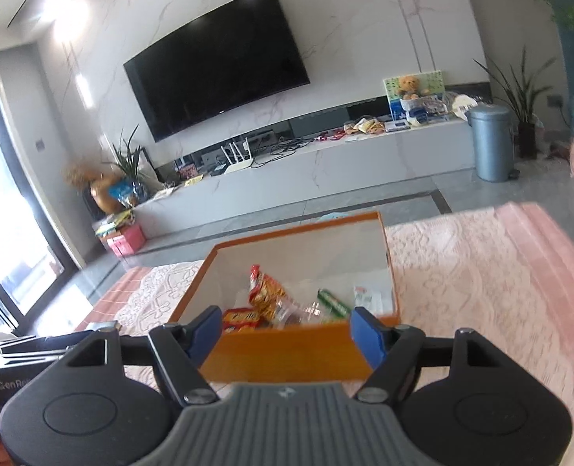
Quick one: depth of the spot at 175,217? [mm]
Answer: I'd estimate 2059 millimeters.
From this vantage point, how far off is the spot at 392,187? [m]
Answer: The spot at 392,187 sits about 1.590 meters away.
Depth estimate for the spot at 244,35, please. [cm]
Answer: The depth is 144.5 centimeters.
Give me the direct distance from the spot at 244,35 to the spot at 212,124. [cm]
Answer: They're about 67.0 centimeters apart.
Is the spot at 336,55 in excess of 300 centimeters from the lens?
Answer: Nope.
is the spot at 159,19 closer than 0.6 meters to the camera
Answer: Nope.
